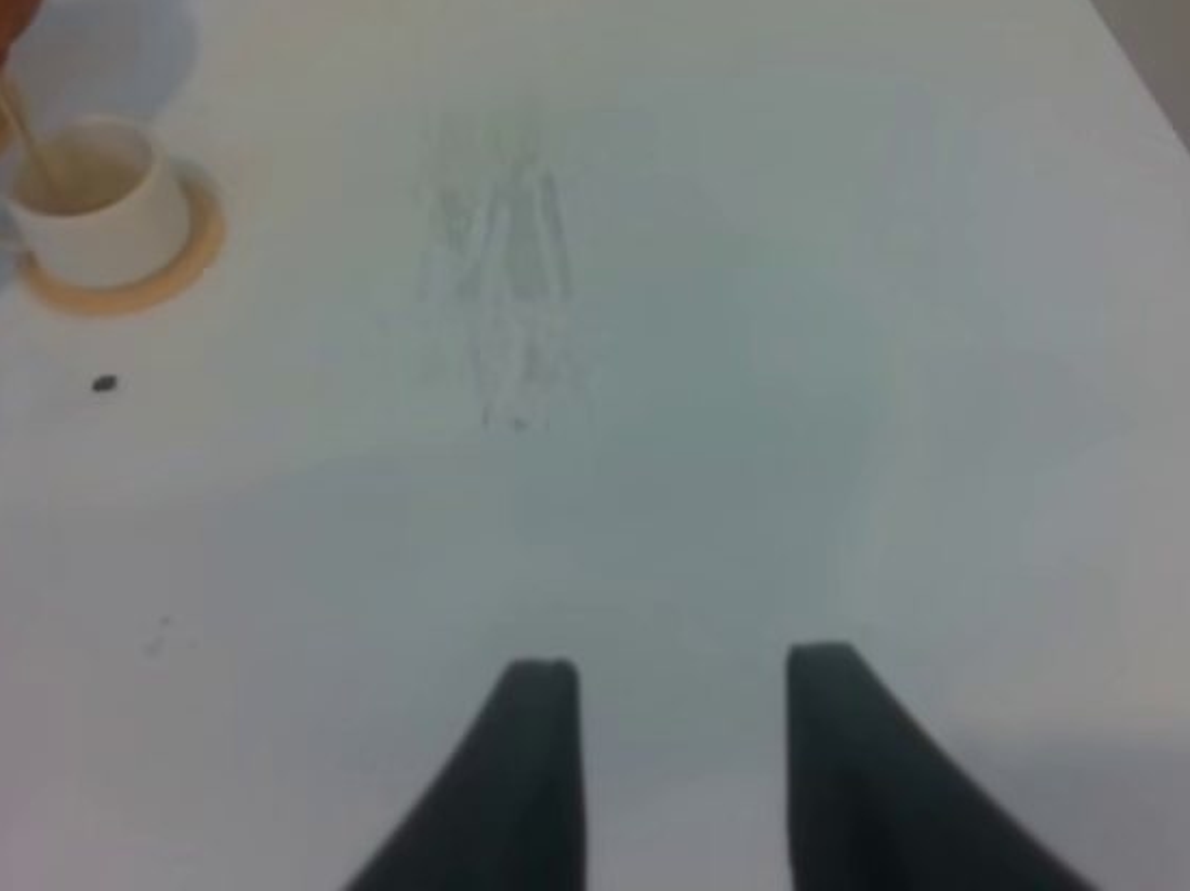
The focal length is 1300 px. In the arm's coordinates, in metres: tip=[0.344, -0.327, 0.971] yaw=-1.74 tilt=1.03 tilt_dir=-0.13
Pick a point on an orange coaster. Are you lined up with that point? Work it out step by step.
Orange coaster: at (146, 290)
Where the gripper would land if it went straight down: below the picture
Gap right in the picture ≈ -0.189 m
Gap up in the picture ≈ 0.261 m
Picture right, in the arm's axes = (cos(yaw), sin(yaw)) = (cos(-1.74), sin(-1.74)) = (-0.168, -0.986)
Picture up, in the arm's axes = (-sin(yaw), cos(yaw)) = (0.986, -0.168)
Move = gap right × picture right + gap up × picture up = -0.189 × (-0.168, -0.986) + 0.261 × (0.986, -0.168) = (0.289, 0.143) m
New position = tip + move = (0.344, -0.327) + (0.289, 0.143) = (0.633, -0.184) m
Length of the move = √(0.289² + 0.143²) = 0.322 m
Lined up (within 0.02 m)? 0.322 ≥ 0.02, so no
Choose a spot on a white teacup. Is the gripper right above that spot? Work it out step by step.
White teacup: at (89, 197)
Where the gripper would land if it went straight down: below the picture
Gap right in the picture ≈ -0.212 m
Gap up in the picture ≈ 0.296 m
Picture right, in the arm's axes = (cos(yaw), sin(yaw)) = (cos(-1.74), sin(-1.74)) = (-0.168, -0.986)
Picture up, in the arm's axes = (-sin(yaw), cos(yaw)) = (0.986, -0.168)
Move = gap right × picture right + gap up × picture up = -0.212 × (-0.168, -0.986) + 0.296 × (0.986, -0.168) = (0.327, 0.159) m
New position = tip + move = (0.344, -0.327) + (0.327, 0.159) = (0.671, -0.168) m
Length of the move = √(0.327² + 0.159²) = 0.364 m
Lined up (within 0.02 m)? 0.364 ≥ 0.02, so no
